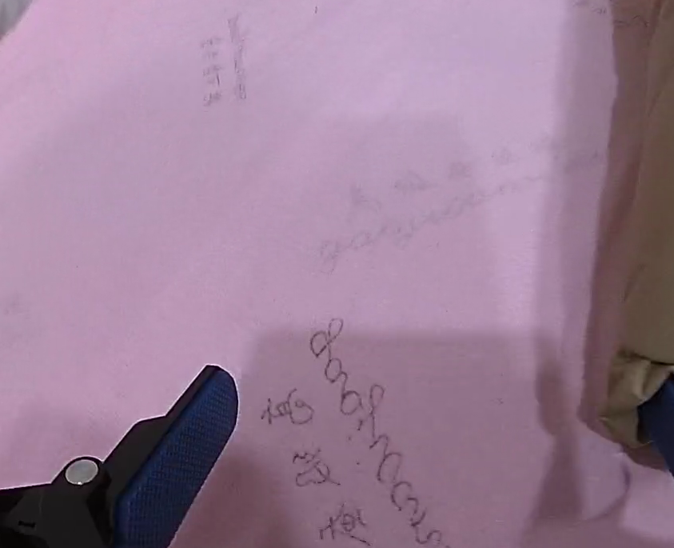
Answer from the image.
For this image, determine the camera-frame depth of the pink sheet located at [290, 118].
0.205 m
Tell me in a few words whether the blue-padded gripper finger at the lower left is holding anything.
Not holding anything
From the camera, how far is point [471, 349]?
0.135 m
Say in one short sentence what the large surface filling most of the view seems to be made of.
It seems to be made of thin, soft fabric.
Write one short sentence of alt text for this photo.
A black and blue gripper reaches over pink cloth printed with dark, script-like markings, with a tan item at the right edge.
